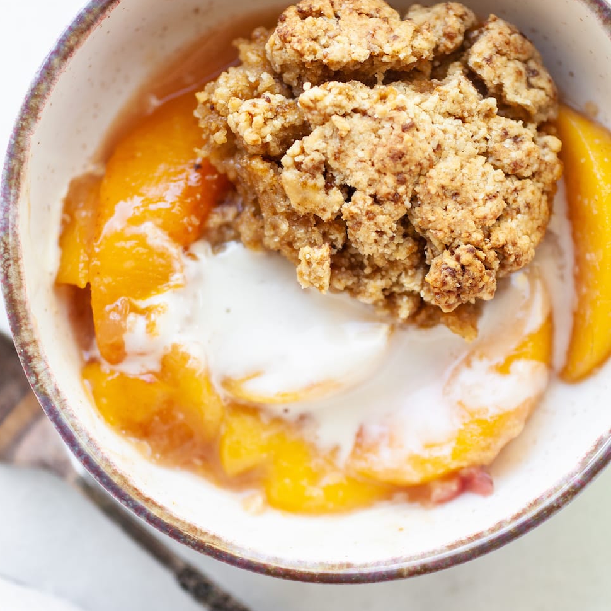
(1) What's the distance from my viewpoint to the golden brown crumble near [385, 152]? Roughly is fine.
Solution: About 262 millimetres
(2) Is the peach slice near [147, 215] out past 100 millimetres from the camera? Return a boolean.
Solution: True
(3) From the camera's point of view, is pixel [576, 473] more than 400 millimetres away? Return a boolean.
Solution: False
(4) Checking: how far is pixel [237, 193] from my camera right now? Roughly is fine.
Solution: About 288 millimetres
